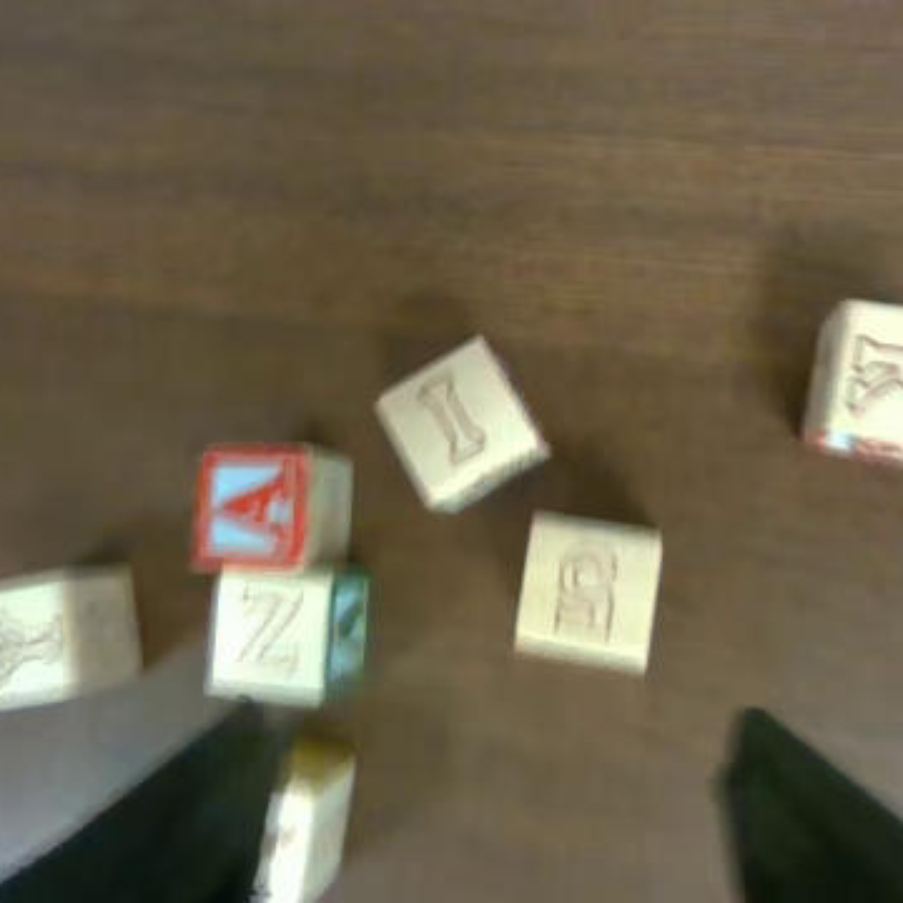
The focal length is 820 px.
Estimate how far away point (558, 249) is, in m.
0.229
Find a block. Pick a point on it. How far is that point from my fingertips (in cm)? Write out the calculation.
Where the fingertips would meet: at (495, 748), depth ≈ 9.5 cm
Block: at (462, 430), depth ≈ 19.6 cm
Ahead = object depth - fingertip depth = 19.6 - 9.5 = 10.1 cm
Right of the fingertips ≈ -0.8 cm
Down from the fingertips ≈ -3.9 cm
Straight-line distance = √(ahead² + right² + down²) = √(10.1² + (-0.8)² + (-3.9)²) = 10.9 cm
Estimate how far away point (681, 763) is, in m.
0.209
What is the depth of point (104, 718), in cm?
23.9
